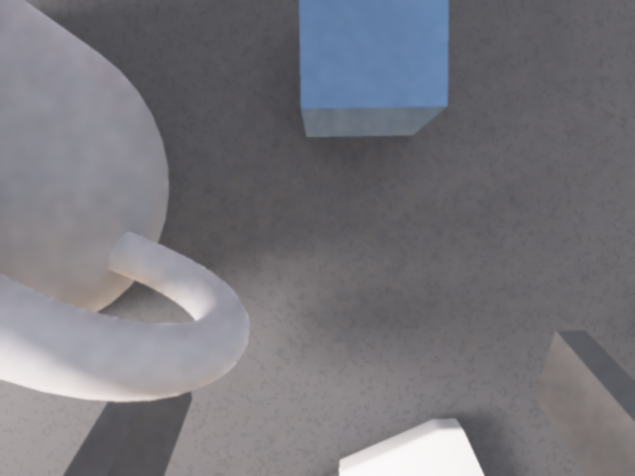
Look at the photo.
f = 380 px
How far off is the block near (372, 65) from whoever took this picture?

7.6 centimeters

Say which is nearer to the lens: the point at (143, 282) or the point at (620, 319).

The point at (143, 282)

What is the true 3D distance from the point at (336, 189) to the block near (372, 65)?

3.8 centimeters

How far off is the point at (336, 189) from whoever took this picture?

10.8 centimeters

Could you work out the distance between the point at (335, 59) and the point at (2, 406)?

13.5 centimeters

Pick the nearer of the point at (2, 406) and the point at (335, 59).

The point at (335, 59)

